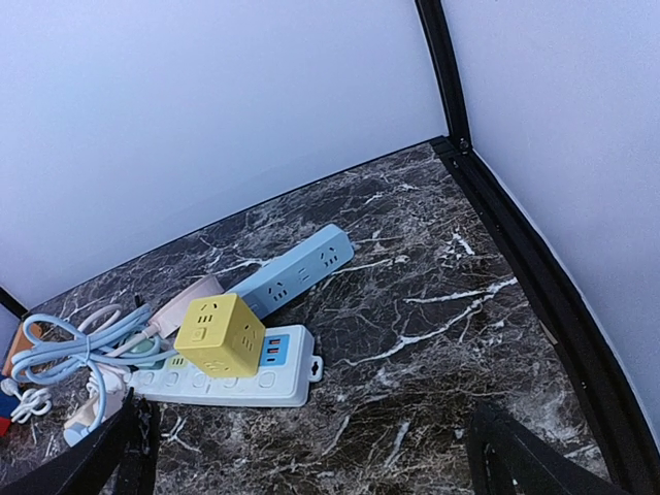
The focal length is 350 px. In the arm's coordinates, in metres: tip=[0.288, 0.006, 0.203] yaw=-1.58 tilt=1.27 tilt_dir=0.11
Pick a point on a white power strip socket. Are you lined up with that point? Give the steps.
White power strip socket: at (290, 365)
Going straight down, the gripper lands at: (417, 489)
Offset right in the picture ≈ -0.098 m
Offset up in the picture ≈ 0.119 m
Picture right, in the arm's axes = (cos(yaw), sin(yaw)) = (cos(-1.58), sin(-1.58)) = (-0.009, -1.000)
Picture up, in the arm's axes = (-sin(yaw), cos(yaw)) = (1.000, -0.009)
Move = offset right × picture right + offset up × picture up = -0.098 × (-0.009, -1.000) + 0.119 × (1.000, -0.009) = (0.120, 0.097) m
New position = tip + move = (0.288, 0.006) + (0.120, 0.097) = (0.408, 0.103) m
Length of the move = √(0.120² + 0.097²) = 0.154 m
Lined up (within 0.02 m)? 0.154 ≥ 0.02, so no
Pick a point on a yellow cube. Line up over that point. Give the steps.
Yellow cube: at (221, 335)
Going straight down, the gripper lands at: (417, 489)
Offset right in the picture ≈ -0.136 m
Offset up in the picture ≈ 0.124 m
Picture right, in the arm's axes = (cos(yaw), sin(yaw)) = (cos(-1.58), sin(-1.58)) = (-0.009, -1.000)
Picture up, in the arm's axes = (-sin(yaw), cos(yaw)) = (1.000, -0.009)
Move = offset right × picture right + offset up × picture up = -0.136 × (-0.009, -1.000) + 0.124 × (1.000, -0.009) = (0.125, 0.135) m
New position = tip + move = (0.288, 0.006) + (0.125, 0.135) = (0.413, 0.141) m
Length of the move = √(0.125² + 0.135²) = 0.184 m
Lined up before the move (within 0.02 m)? 0.184 ≥ 0.02, so no
